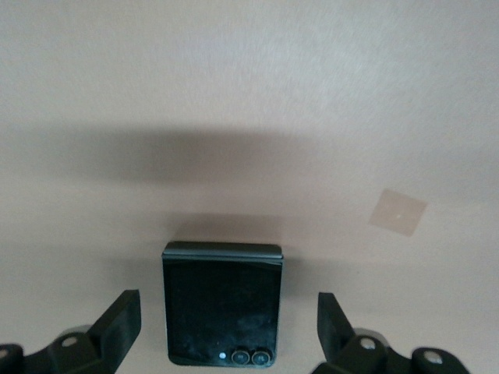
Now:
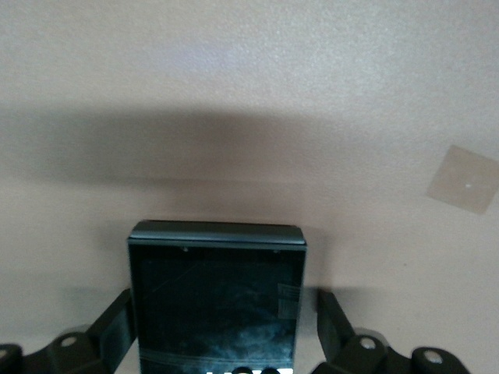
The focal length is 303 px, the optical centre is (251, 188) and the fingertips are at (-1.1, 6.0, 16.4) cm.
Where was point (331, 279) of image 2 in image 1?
[304, 283]
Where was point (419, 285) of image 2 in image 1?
[369, 287]
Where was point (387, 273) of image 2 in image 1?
[345, 279]
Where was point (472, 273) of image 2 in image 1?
[407, 277]
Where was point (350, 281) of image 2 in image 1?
[318, 285]
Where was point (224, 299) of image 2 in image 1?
[227, 296]
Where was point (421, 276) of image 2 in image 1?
[370, 280]
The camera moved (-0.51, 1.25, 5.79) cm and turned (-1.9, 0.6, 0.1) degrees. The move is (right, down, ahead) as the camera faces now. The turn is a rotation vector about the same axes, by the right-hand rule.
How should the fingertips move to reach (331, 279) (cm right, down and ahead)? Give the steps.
Match in image 1: (304, 283)
Lens distortion: small
Corrected for the turn = (304, 283) rotated by (1.9, -0.6, -0.1) degrees = (300, 272)
Parallax in x = 300 - 331 = -31 px
Pixels from centre = 300 - 251 = 49 px
Depth = (focal length * move right - pixels from centre * move ahead) / parallax = (303 * (-0.51) - 49 * 5.79) / (-31) = (-154.53 - 283.71) / (-31) = -438.24 / (-31) = 14.1 cm
Right of the camera = (x - centre x) * depth / focal length = (331 - 251) * 14.1 / 303 = 3.7 cm
Down from the camera = (y - centre y) * depth / focal length = (279 - 188) * 14.1 / 303 = 4.2 cm
Offset = (right, down, depth) - fingertips = (3.7, 4.2, 14.1) - (-1.1, 6.0, 16.4) = (4.8, -1.8, -2.3) cm
Between the fingers? no
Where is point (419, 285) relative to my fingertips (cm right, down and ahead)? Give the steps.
Match in image 1: (369, 287)
Lens distortion: small
Corrected for the turn = (369, 287) rotated by (1.9, -0.6, -0.1) degrees = (364, 275)
Parallax in x = 364 - 419 = -55 px
Pixels from centre = 364 - 251 = 113 px
Depth = (focal length * move right - pixels from centre * move ahead) / parallax = (303 * (-0.51) - 113 * 5.79) / (-55) = (-154.53 - 654.27) / (-55) = -808.8 / (-55) = 14.7 cm
Right of the camera ~ 8.3 cm
Down from the camera ~ 4.8 cm
Offset = (right, down, depth) - fingertips = (8.3, 4.8, 14.7) - (-1.1, 6.0, 16.4) = (9.4, -1.2, -1.7) cm
Between the fingers? no
